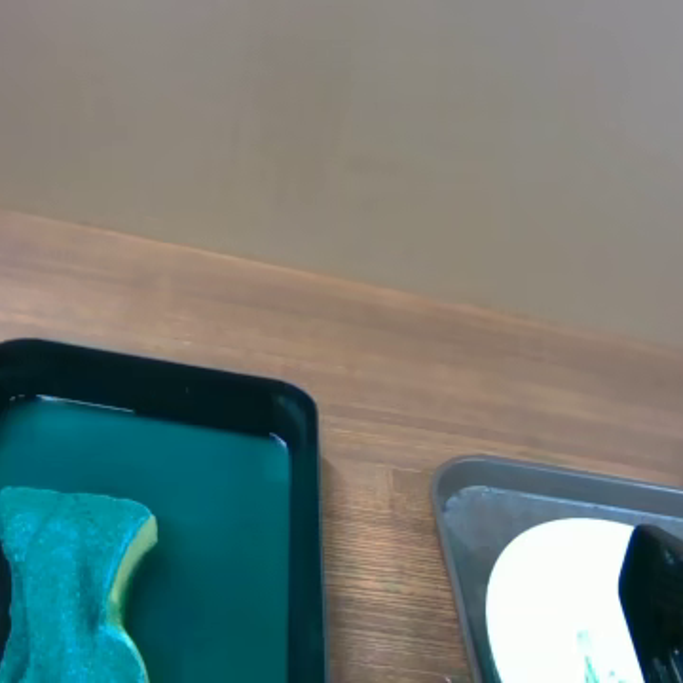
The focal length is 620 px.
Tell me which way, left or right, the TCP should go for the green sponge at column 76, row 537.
left
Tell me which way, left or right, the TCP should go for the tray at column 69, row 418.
left
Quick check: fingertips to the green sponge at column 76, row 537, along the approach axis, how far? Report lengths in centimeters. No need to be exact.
12 centimeters
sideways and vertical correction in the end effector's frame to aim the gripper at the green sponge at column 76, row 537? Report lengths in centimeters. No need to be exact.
10 centimeters left and 11 centimeters down
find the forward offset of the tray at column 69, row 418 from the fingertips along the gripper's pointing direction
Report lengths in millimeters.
225 millimeters
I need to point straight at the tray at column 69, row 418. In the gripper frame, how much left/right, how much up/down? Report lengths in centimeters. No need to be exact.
14 centimeters left and 12 centimeters down
